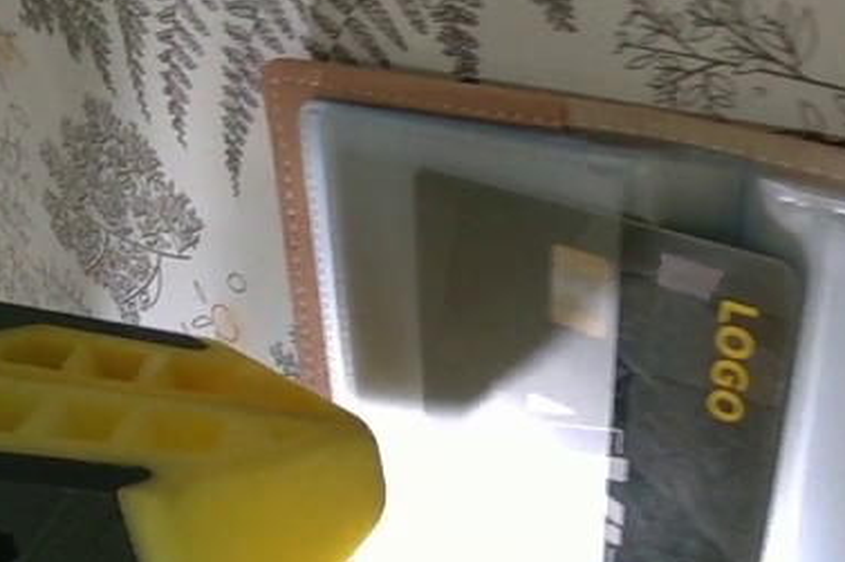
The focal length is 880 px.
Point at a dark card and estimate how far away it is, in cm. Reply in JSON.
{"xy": [693, 424], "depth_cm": 10.7}
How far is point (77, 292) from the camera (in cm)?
24.1
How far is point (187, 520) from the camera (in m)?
0.104
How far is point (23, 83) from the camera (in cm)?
21.8
